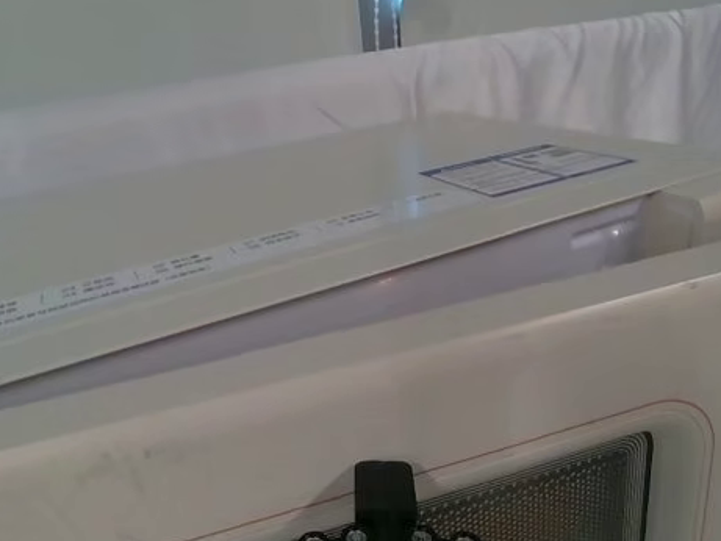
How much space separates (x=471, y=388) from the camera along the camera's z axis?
17.8 cm

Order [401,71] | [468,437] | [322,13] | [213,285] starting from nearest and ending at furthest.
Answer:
[468,437], [213,285], [401,71], [322,13]

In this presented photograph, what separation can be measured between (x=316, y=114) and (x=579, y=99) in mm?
304

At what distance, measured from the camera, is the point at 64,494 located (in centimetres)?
16.0

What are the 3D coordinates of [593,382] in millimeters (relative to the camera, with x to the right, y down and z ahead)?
(69, 33, 186)

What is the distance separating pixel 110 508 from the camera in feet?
0.536

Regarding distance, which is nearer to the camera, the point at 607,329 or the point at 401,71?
the point at 607,329

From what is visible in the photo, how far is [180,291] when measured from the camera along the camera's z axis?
222 millimetres

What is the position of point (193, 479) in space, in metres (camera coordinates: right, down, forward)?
(-0.045, 0.056, 0.167)

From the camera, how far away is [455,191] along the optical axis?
12.12 inches

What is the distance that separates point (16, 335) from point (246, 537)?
0.330 feet

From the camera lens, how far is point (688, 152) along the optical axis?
328mm

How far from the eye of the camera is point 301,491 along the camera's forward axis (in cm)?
17.4

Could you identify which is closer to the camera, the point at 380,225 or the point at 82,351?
the point at 82,351

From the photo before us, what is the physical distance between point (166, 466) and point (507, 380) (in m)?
0.098

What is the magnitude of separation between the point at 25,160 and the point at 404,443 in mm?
401

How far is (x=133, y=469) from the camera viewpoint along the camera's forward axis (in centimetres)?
16.3

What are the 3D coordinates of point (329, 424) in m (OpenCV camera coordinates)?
(-0.009, 0.043, 0.172)

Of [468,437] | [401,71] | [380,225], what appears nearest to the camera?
[468,437]

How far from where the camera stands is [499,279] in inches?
9.66

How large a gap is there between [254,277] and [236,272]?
11mm

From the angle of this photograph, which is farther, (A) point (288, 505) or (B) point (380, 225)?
(B) point (380, 225)

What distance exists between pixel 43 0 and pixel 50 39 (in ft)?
0.130
